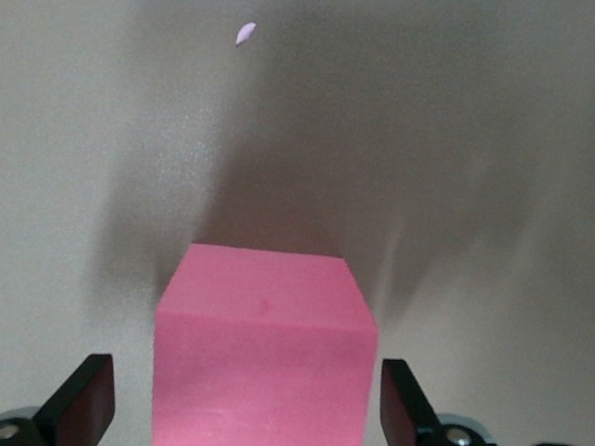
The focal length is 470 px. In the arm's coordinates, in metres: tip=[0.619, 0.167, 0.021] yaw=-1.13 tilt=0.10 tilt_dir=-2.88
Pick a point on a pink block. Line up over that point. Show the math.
Pink block: pixel (266, 334)
Going straight down, the gripper lands at: (247, 383)
Offset right in the picture ≈ 0.009 m
Offset up in the picture ≈ 0.036 m
Picture right, in the arm's axes = (cos(yaw), sin(yaw)) = (cos(-1.13), sin(-1.13)) = (0.427, -0.904)
Picture up, in the arm's axes = (-sin(yaw), cos(yaw)) = (0.904, 0.427)
Move = offset right × picture right + offset up × picture up = 0.009 × (0.427, -0.904) + 0.036 × (0.904, 0.427) = (0.036, 0.007) m
Target = tip + move = (0.619, 0.167) + (0.036, 0.007) = (0.655, 0.174) m
Distance to move = √(0.036² + 0.007²) = 0.037 m
Lined up before the move (within 0.02 m)? 0.037 ≥ 0.02, so no
